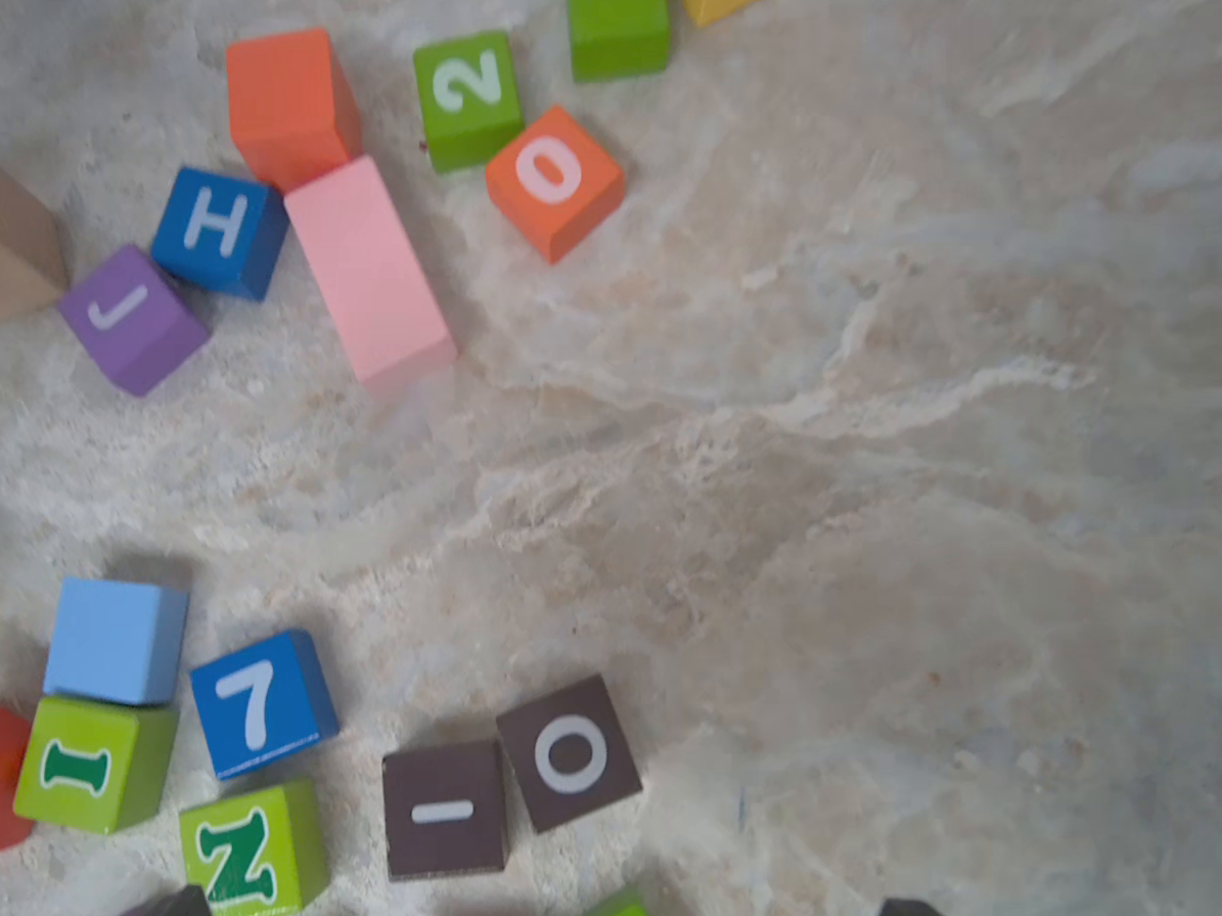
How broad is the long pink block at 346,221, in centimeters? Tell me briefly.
Width-wise, the long pink block at 346,221 comes in at 2.9 cm.
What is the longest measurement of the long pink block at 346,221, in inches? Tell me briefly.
In real life, the long pink block at 346,221 is about 2.6 in long.
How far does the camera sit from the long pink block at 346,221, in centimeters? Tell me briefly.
The distance from the camera to the long pink block at 346,221 is 20.6 cm.
